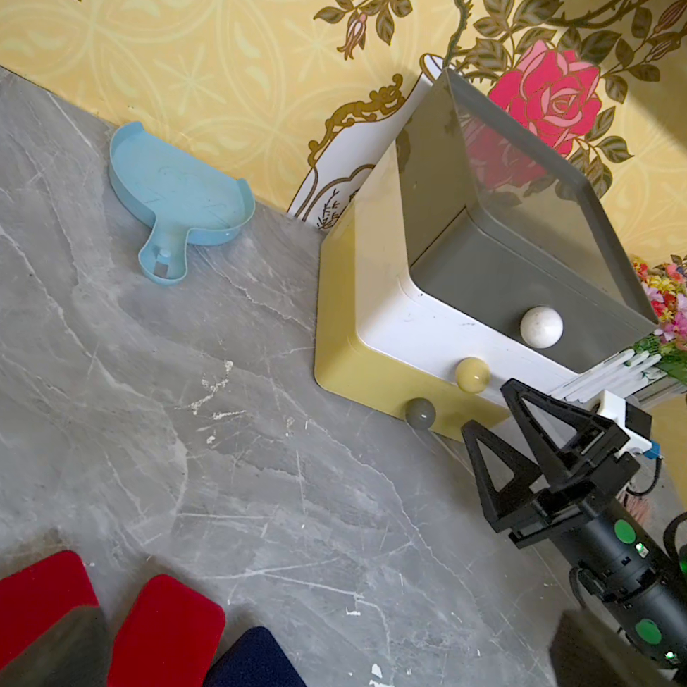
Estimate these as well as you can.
| lateral move to align with the white knob | right by 6.3 in |
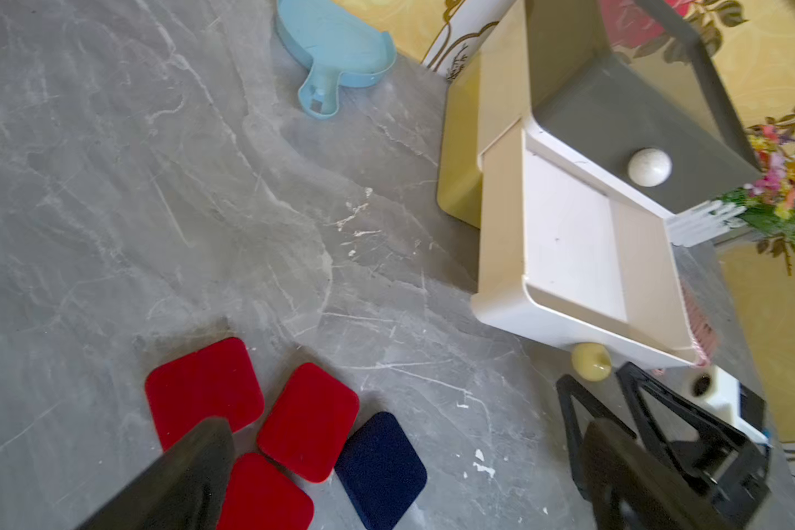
| lateral move to align with the light blue dustpan | left by 2.4 in |
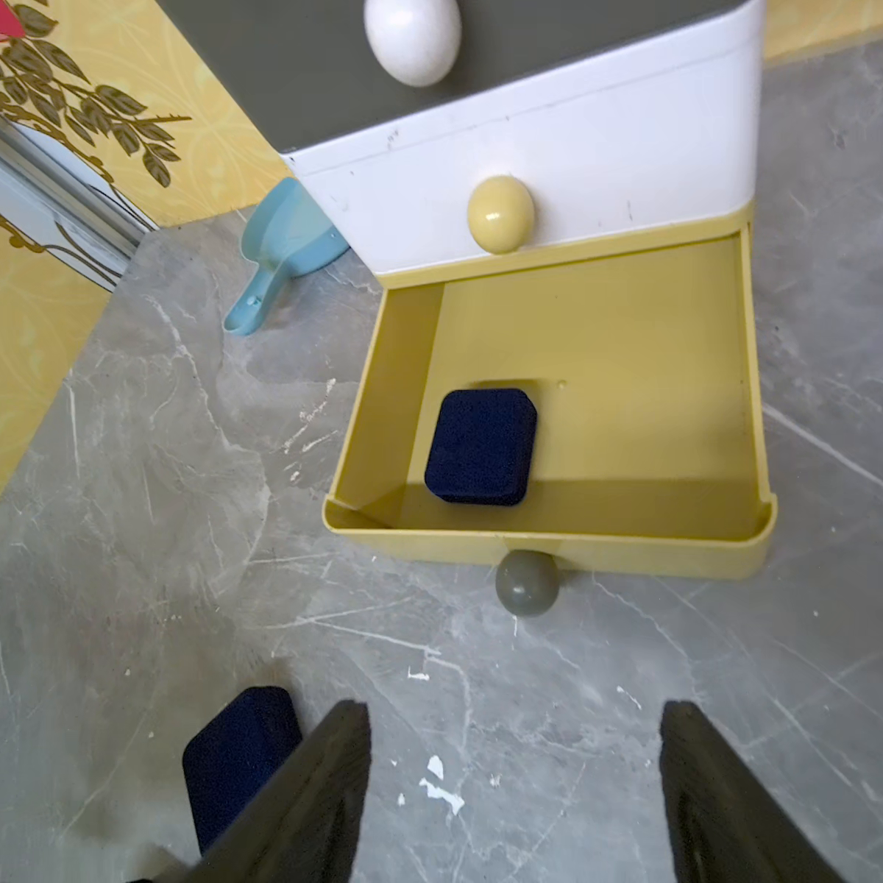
| lateral move to align with the yellowish knob @ [502, 204] | left by 0.1 in |
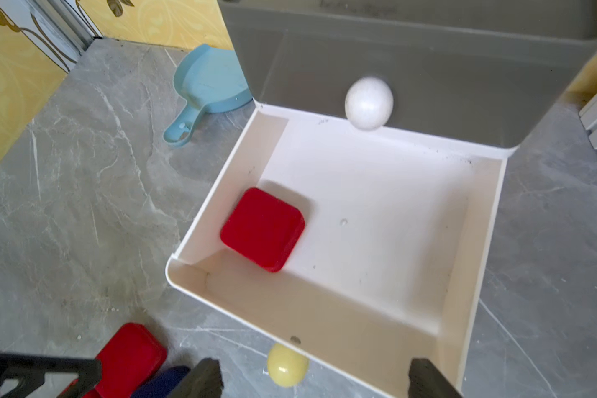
| lateral move to align with the pale yellow knob | left by 0.6 in |
